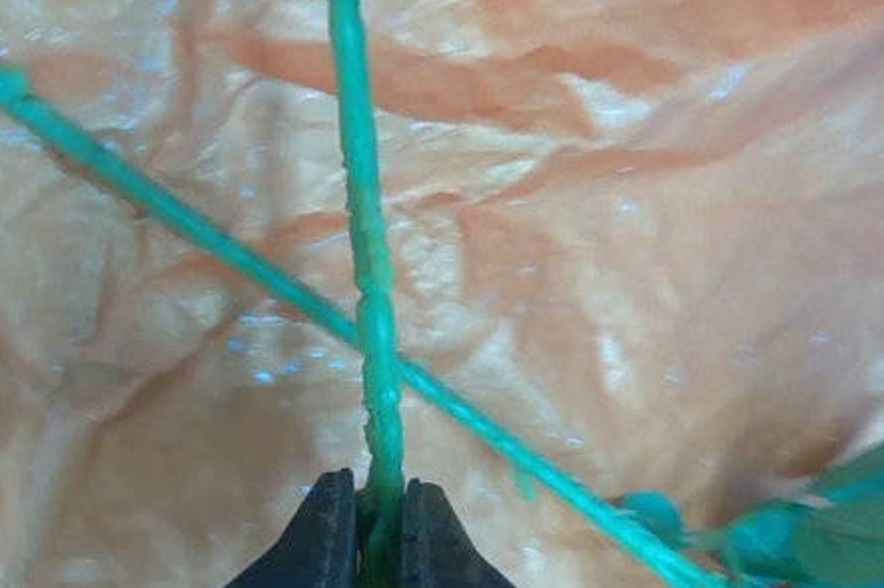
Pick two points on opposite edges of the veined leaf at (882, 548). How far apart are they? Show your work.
Actual size ≈ 2.1 cm
Opposite edges: (882, 501), (882, 585)
Size in the image = 585 - 501 = 84 px
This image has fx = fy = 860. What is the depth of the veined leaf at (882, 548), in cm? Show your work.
Distance from the camera = focal length × actual size / size in the image = 860 × 2.1 / 84 = 21.5 cm
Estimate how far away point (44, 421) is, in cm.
13.7
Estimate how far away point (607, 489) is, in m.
0.21
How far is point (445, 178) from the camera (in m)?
0.16
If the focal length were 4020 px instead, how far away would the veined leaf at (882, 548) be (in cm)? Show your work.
Distance from the camera = focal length × actual size / size in the image = 4020 × 2.1 / 84 = 100.5 cm
